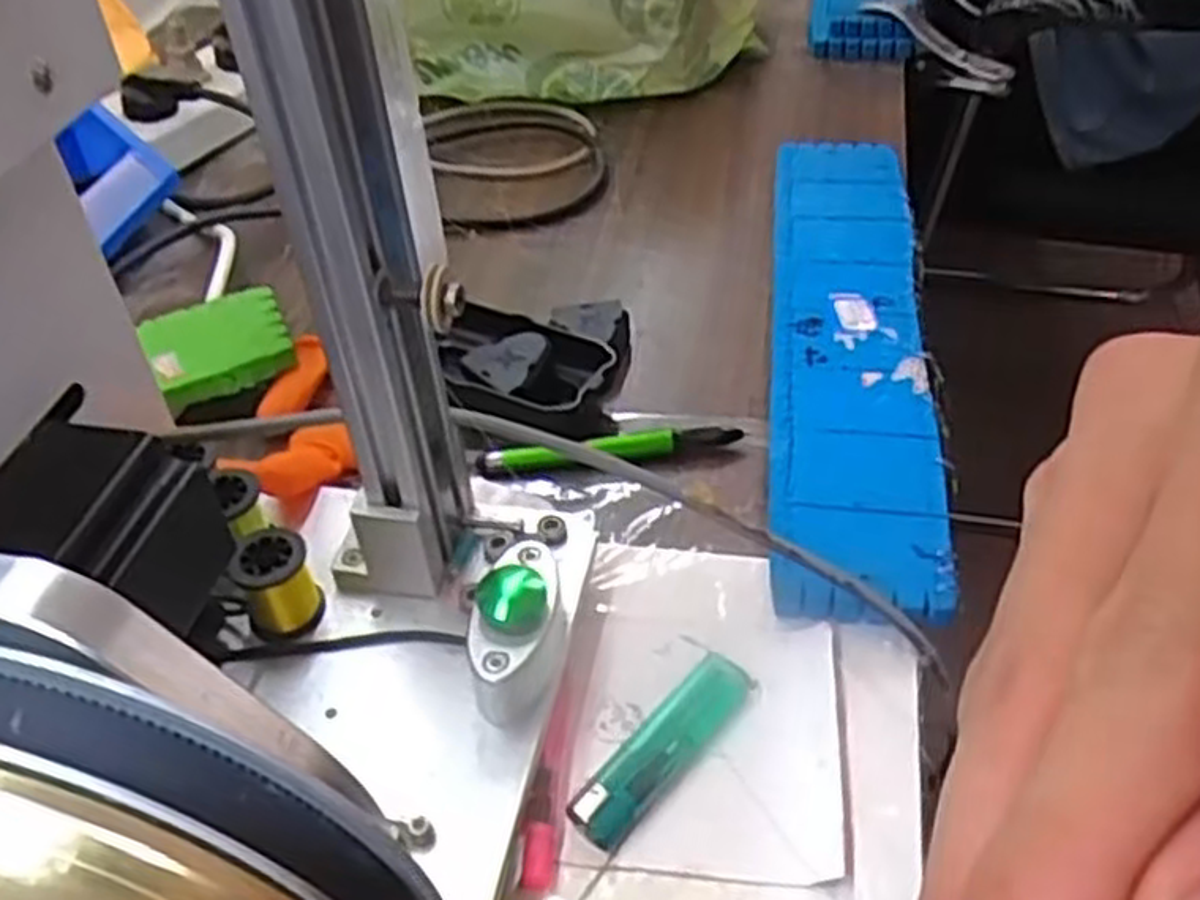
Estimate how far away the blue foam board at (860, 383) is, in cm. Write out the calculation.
Edges: (839, 142), (866, 620)
True size across the line of sight ≈ 23.0 cm
Size in the image = √((866 - 839)² + (620 - 142)²) = 479 px
Focal length ≈ 1080 px
Depth = focal length × true size / size in the image = 1080 × 23.0 / 479 = 51.9 cm
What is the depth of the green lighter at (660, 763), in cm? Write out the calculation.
Edges: (739, 665), (584, 836)
True size across the line of sight ≈ 7.8 cm
Size in the image = √((739 - 584)² + (836 - 665)²) = 231 px
Depth = focal length × true size / size in the image = 1080 × 7.8 / 231 = 36.5 cm
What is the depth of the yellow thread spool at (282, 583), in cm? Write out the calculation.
Edges: (257, 531), (296, 637)
True size across the line of sight ≈ 4.0 cm
Size in the image = √((296 - 257)² + (637 - 531)²) = 113 px
Depth = focal length × true size / size in the image = 1080 × 4.0 / 113 = 38.2 cm
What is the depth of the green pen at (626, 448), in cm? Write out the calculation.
Edges: (475, 467), (744, 433)
True size across the line of sight ≈ 11.8 cm
Size in the image = √((744 - 475)² + (467 - 433)²) = 271 px
Depth = focal length × true size / size in the image = 1080 × 11.8 / 271 = 47.0 cm
